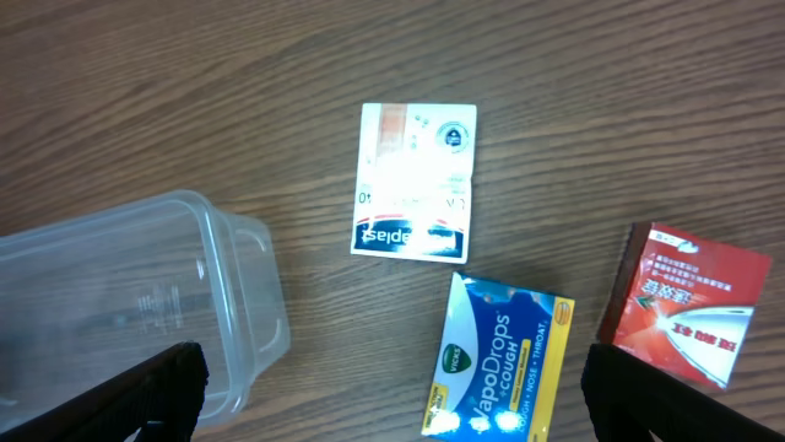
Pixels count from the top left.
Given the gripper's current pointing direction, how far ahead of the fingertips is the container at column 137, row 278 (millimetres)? 216 millimetres or so.
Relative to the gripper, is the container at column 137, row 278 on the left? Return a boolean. True
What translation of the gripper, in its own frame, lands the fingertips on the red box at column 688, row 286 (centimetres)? Go 18.7 centimetres right, 7.0 centimetres down and 13.7 centimetres forward.
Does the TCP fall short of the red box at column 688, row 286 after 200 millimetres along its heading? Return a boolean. False
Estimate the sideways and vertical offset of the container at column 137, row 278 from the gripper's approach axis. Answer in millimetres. Go 218 millimetres left and 116 millimetres down.
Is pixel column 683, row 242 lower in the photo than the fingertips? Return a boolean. False.
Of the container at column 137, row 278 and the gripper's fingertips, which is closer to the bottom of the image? The gripper's fingertips are nearer the bottom of the image than the container at column 137, row 278.
